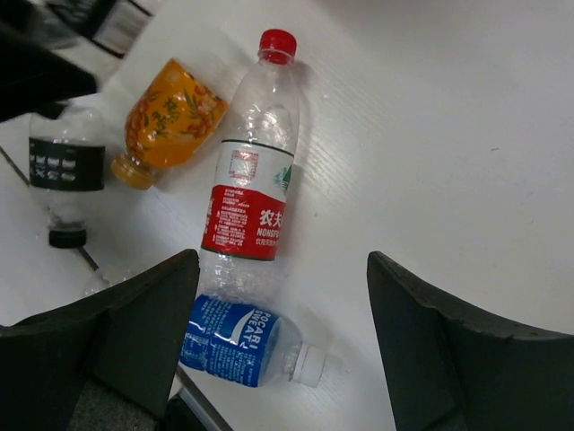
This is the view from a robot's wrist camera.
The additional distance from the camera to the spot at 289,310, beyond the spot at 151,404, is 22 centimetres.
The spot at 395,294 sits 11 centimetres from the camera.
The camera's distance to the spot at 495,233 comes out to 29 centimetres.
